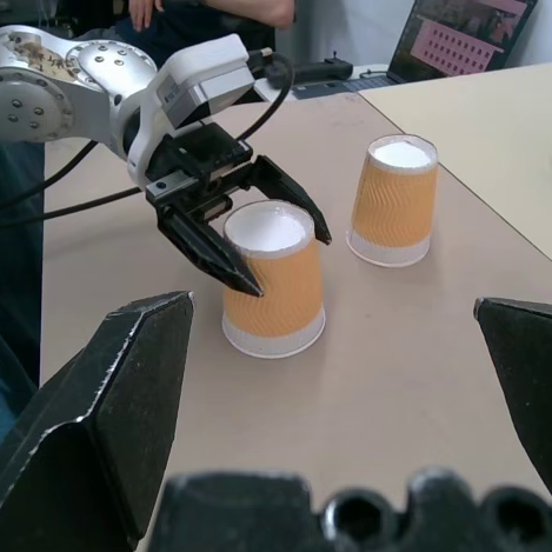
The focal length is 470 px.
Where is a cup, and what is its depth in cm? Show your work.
Pixel: (272, 232)
Endpoints: (274, 200), (274, 358)
Span in pixels = 358 - 200 = 158 px
True span ≈ 10.3 cm
Distance = focal length × true span / span in pixels = 470 × 10.3 / 158 = 30.6 cm
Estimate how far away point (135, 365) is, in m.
0.068
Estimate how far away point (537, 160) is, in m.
0.522
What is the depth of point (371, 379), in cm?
30.2
